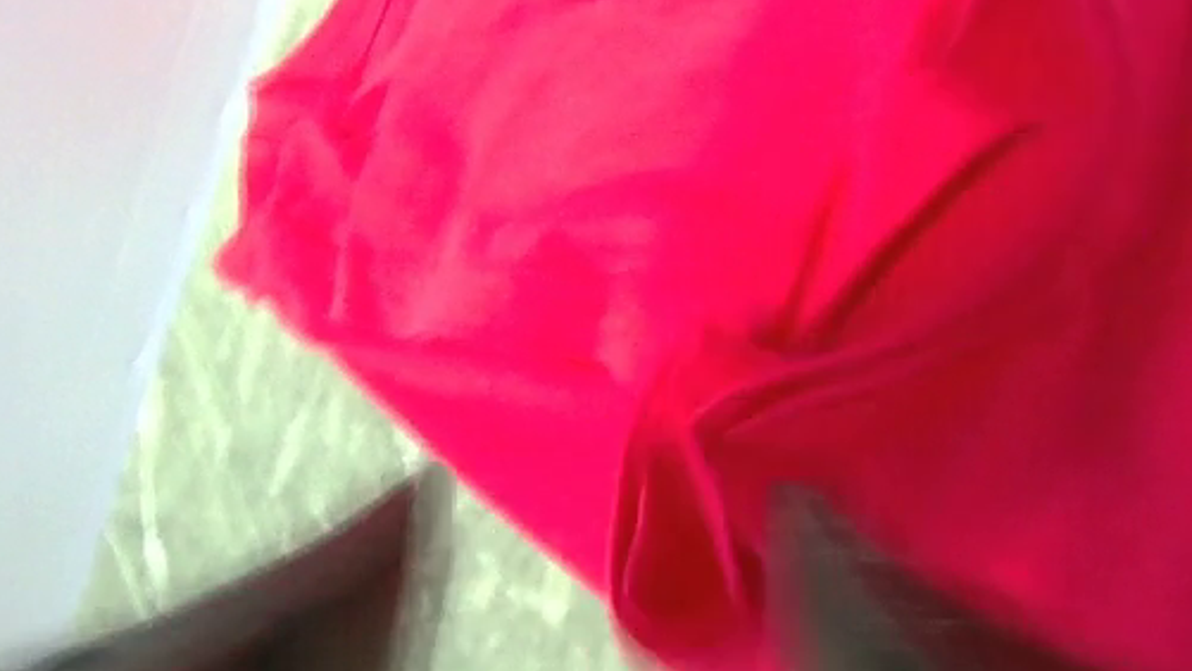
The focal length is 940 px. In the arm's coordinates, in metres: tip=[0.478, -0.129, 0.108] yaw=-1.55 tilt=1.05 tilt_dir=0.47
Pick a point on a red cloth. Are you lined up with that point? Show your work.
Red cloth: pixel (936, 167)
Spot straight below the gripper: (808, 474)
Gap right in the picture ≈ 0.025 m
Gap up in the picture ≈ 0.066 m
Picture right, in the arm's axes = (cos(yaw), sin(yaw)) = (cos(-1.55), sin(-1.55)) = (0.021, -1.000)
Picture up, in the arm's axes = (-sin(yaw), cos(yaw)) = (1.000, 0.021)
Move = gap right × picture right + gap up × picture up = 0.025 × (0.021, -1.000) + 0.066 × (1.000, 0.021) = (0.067, -0.024) m
New position = tip + move = (0.478, -0.129) + (0.067, -0.024) = (0.545, -0.153) m
Length of the move = √(0.067² + (-0.024)²) = 0.071 m
Lined up (within 0.02 m)? 0.071 ≥ 0.02, so no
